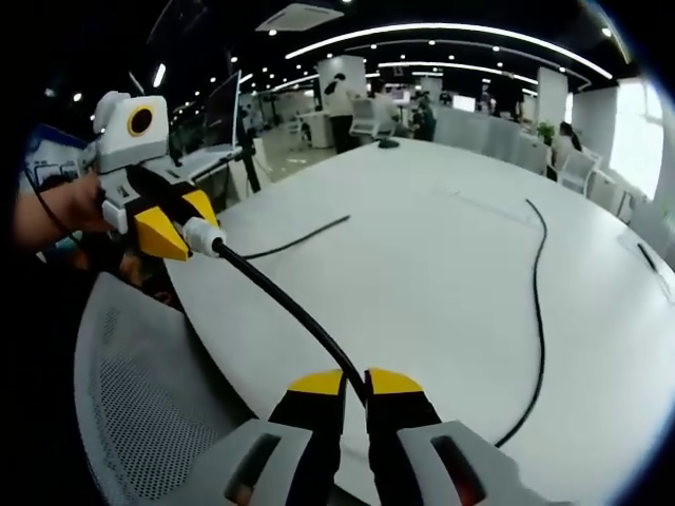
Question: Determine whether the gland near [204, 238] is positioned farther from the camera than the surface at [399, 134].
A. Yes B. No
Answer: B. No

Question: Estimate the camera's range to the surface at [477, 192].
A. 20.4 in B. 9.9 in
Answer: A. 20.4 in

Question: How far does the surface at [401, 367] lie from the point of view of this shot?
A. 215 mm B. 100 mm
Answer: A. 215 mm

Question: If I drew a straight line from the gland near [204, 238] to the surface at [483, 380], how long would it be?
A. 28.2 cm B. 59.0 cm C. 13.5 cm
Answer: A. 28.2 cm

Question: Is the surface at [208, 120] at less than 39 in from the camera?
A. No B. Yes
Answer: B. Yes

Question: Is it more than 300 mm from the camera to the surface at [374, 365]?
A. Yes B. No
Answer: B. No

